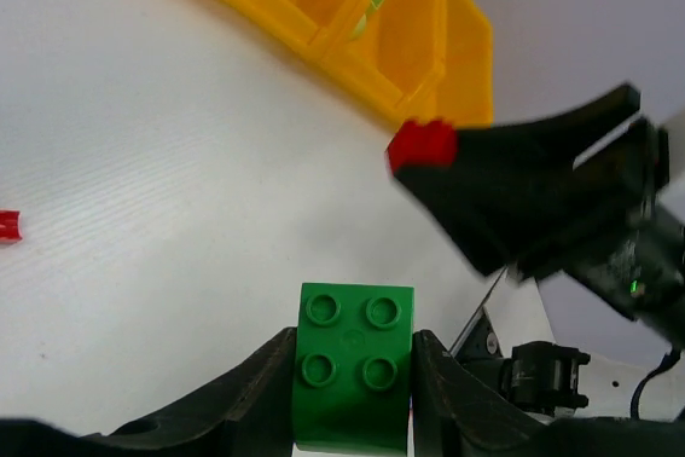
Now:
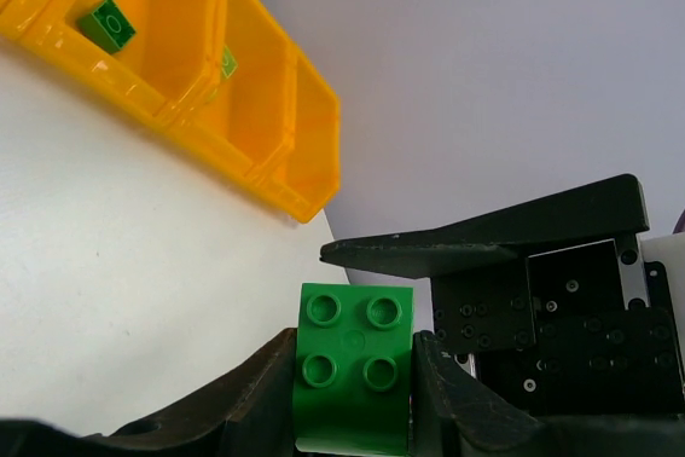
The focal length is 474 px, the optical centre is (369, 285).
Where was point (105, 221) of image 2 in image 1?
[266, 150]
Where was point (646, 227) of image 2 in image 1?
moved
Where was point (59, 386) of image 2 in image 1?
[230, 299]
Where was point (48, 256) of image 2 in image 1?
[219, 180]
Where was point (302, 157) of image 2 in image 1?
[453, 91]
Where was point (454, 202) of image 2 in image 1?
hidden
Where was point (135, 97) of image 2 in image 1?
[291, 25]
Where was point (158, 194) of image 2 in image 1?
[313, 126]
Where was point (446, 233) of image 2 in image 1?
moved
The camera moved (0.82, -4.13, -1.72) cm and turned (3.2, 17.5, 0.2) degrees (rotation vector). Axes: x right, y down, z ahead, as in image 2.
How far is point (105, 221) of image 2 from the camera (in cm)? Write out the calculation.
Same point in image 1: (266, 150)
Lens distortion: small
With the camera's turn undone = (266, 150) rotated by (-3.2, -17.5, -0.2) degrees = (101, 164)
Shift in y = 164 - 221 = -57 px
Pixels from centre = 164 - 285 = -121 px
Depth = (focal length × move down - pixels from centre × move ahead) / shift = (474 × (-4.13) - (-121) × (-1.72)) / (-57) = (-1957.62 - 208.12) / (-57) = -2165.74 / (-57) = 38.0 cm
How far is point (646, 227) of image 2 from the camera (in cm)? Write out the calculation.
Same point in image 1: it moved, so can't triangulate
Depth by eye ≈ 17.1 cm
